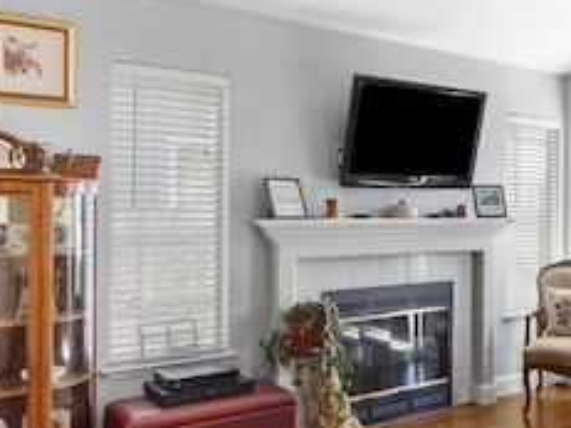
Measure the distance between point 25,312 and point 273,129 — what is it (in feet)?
5.52

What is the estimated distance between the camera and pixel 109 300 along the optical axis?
3830 millimetres

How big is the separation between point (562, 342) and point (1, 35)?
3736 millimetres

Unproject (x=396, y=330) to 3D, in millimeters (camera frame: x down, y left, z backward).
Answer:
(819, -799, -4750)

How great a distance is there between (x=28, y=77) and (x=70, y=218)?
710mm

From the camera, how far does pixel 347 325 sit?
4.55 metres

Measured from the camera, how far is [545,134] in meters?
5.46

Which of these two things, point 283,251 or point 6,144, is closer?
point 6,144

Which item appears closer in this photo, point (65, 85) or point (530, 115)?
point (65, 85)

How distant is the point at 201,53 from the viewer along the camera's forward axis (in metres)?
4.01

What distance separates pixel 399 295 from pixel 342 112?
1.30 m

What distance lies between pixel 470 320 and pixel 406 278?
0.69m

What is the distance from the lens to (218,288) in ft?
13.4

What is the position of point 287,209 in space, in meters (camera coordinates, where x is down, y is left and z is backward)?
(-0.02, -0.05, -4.20)

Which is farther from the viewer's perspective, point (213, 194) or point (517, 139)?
point (517, 139)

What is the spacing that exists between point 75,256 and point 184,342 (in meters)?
0.82

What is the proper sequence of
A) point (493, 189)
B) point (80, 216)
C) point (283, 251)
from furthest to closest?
point (493, 189) → point (283, 251) → point (80, 216)

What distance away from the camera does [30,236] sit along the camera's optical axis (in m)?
3.32

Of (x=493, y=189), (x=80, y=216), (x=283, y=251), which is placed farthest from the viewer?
(x=493, y=189)

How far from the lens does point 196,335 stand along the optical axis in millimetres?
4040

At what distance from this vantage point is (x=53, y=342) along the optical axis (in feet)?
11.2

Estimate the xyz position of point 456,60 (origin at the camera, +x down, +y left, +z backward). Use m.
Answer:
(-1.11, -1.26, -4.92)

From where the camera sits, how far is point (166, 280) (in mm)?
3966
